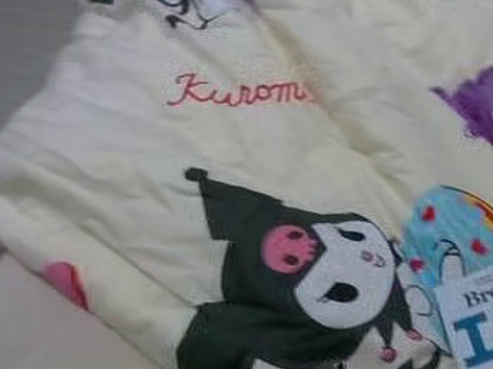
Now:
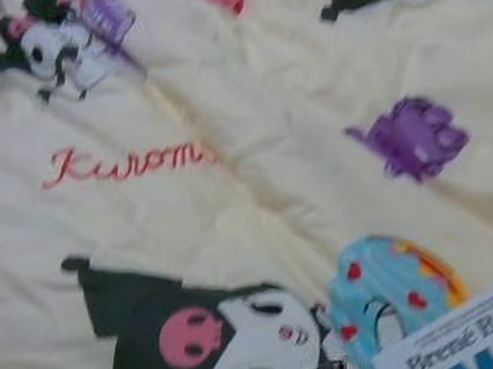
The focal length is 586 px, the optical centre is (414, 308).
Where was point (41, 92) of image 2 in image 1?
[169, 19]
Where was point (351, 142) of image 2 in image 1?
[437, 101]
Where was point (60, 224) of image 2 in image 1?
[182, 139]
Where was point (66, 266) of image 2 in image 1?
[188, 175]
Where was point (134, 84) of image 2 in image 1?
[249, 21]
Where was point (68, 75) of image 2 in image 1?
[193, 5]
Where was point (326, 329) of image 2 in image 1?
[400, 259]
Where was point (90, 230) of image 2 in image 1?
[207, 147]
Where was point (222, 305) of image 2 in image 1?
[315, 226]
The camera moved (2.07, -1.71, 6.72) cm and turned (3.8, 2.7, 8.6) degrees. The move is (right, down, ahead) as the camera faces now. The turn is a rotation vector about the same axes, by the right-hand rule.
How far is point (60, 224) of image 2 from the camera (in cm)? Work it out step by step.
In image 1: (182, 139)
Lens distortion: small
Corrected for the turn = (182, 139) rotated by (-3.8, -2.7, -8.6) degrees = (133, 216)
Shift in x = 133 − 60 = 73 px
Pixels from centre = 133 − 414 = -281 px
Depth = (focal length × move right − pixels from centre × move ahead) ÷ shift = (586 × 2.07 − (-281) × 6.72) ÷ 73 = (1213.02 − (-1888.32)) ÷ 73 = 3101.34 ÷ 73 = 42.5 cm
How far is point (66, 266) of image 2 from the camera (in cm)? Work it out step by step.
In image 1: (188, 175)
Lens distortion: small
Corrected for the turn = (188, 175) rotated by (-3.8, -2.7, -8.6) degrees = (144, 250)
Shift in x = 144 − 66 = 78 px
Pixels from centre = 144 − 414 = -270 px
Depth = (focal length × move right − pixels from centre × move ahead) ÷ shift = (586 × 2.07 − (-270) × 6.72) ÷ 78 = (1213.02 − (-1814.4)) ÷ 78 = 3027.42 ÷ 78 = 38.8 cm
